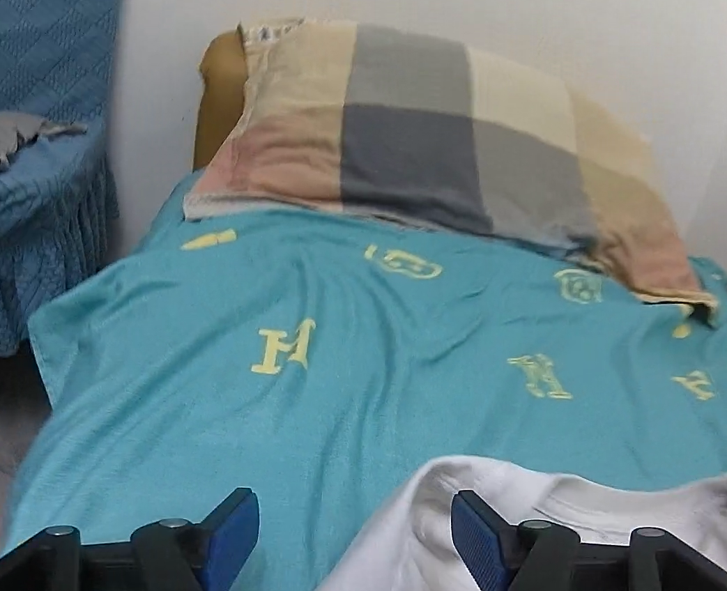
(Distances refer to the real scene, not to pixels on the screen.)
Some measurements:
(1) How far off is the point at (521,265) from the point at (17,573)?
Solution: 50.4cm
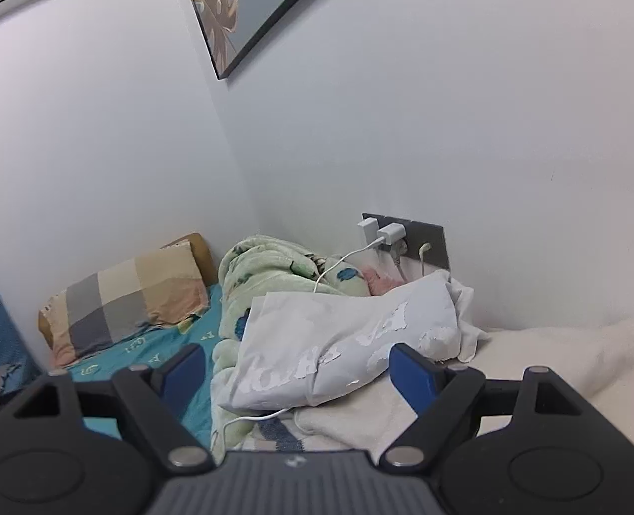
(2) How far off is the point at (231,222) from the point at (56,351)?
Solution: 98.1cm
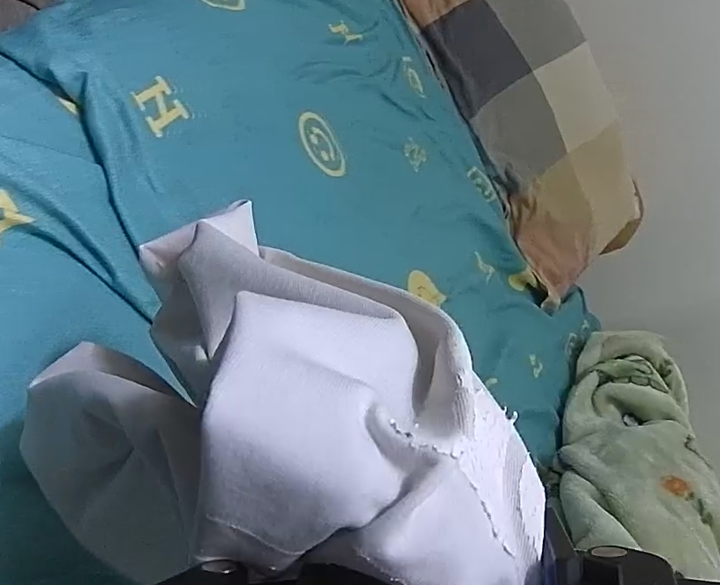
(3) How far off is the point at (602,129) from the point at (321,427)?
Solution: 126.6cm
